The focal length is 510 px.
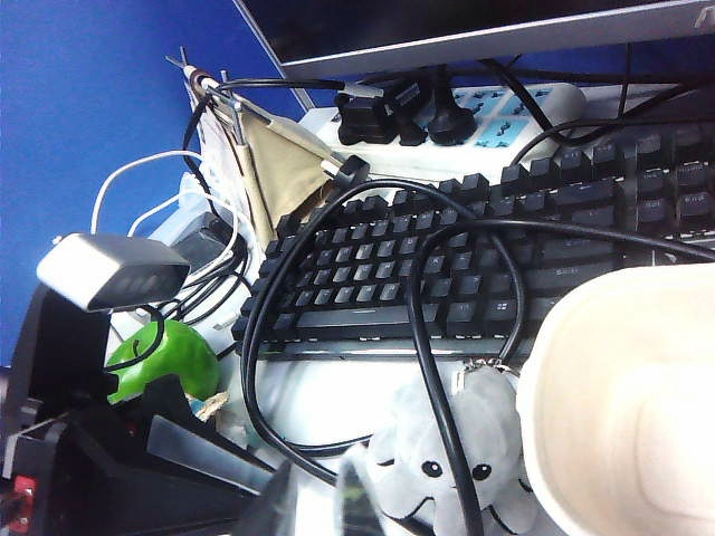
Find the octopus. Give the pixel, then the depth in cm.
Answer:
(492,422), 21.8 cm

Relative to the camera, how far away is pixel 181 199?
0.573 meters

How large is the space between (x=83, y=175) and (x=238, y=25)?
0.855ft

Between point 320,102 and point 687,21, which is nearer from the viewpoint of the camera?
point 687,21

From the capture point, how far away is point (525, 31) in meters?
0.258

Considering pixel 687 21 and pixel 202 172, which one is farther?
pixel 202 172

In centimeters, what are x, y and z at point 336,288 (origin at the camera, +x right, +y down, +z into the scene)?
(-2.0, 1.6, 37.2)

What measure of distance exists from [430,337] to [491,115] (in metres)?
0.215

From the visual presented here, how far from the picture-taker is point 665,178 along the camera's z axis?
27.7 cm

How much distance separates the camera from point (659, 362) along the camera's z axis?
22.4 centimetres

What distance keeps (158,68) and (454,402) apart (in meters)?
0.521

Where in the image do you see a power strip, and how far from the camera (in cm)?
(506, 120), 41.2 cm

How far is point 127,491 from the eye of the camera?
0.661 feet

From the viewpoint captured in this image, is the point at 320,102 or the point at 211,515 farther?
the point at 320,102

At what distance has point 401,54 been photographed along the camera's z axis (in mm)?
320

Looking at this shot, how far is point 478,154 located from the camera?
402 mm

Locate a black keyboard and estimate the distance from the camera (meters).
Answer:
(447,268), 0.326 meters

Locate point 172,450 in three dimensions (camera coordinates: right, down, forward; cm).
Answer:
(-8.8, 8.5, 23.5)

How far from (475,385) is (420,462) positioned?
0.041 metres

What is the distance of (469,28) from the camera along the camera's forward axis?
279mm
